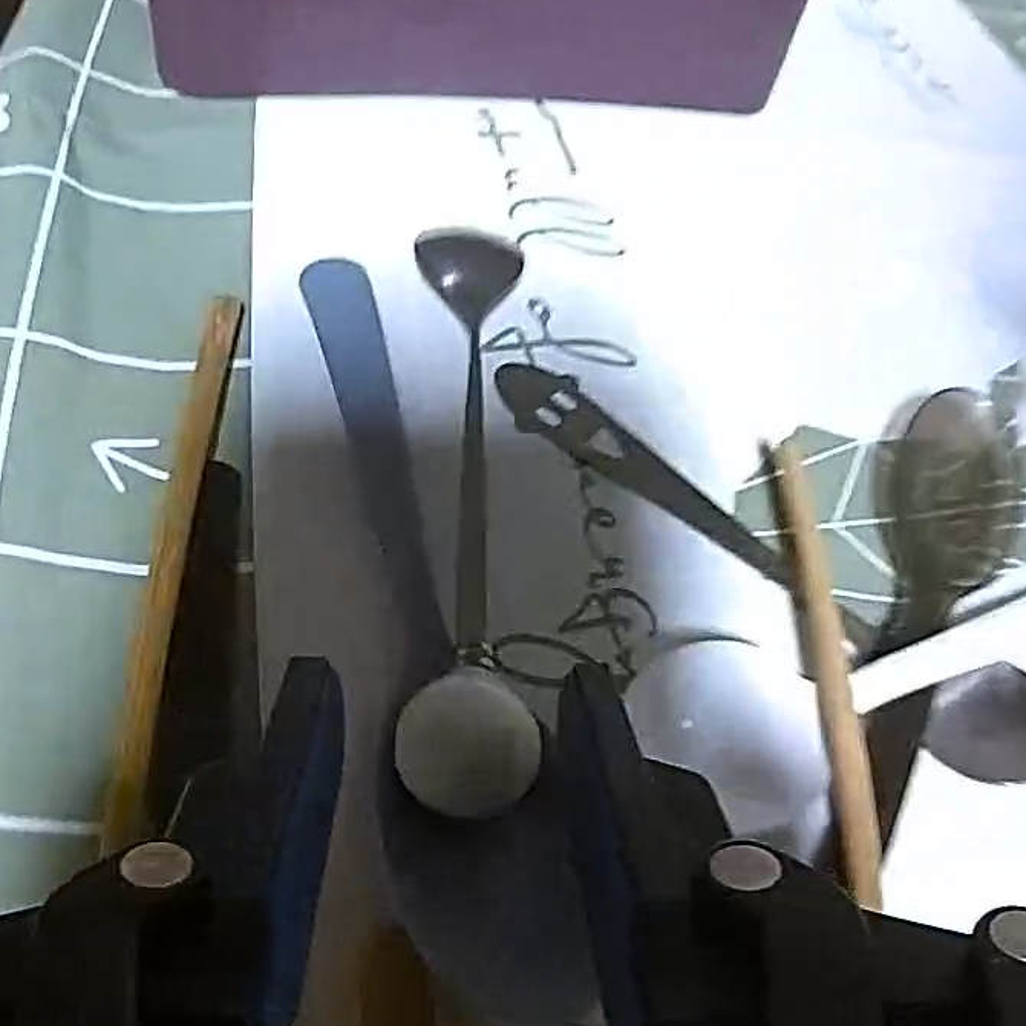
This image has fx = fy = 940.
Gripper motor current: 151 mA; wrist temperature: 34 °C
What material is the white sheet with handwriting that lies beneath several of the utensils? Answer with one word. Paper
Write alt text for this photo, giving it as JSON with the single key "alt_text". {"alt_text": "View from above a black gripper of metal utensils and wooden sticks scattered over handwritten paper and a patterned cloth"}
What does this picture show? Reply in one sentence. A dark gripper reaches over an assortment of utensils and wooden sticks lying on white paper with handwriting and a green cloth with white lines.
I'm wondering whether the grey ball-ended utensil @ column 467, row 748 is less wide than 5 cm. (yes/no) Yes
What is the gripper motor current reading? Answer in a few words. 151 mA
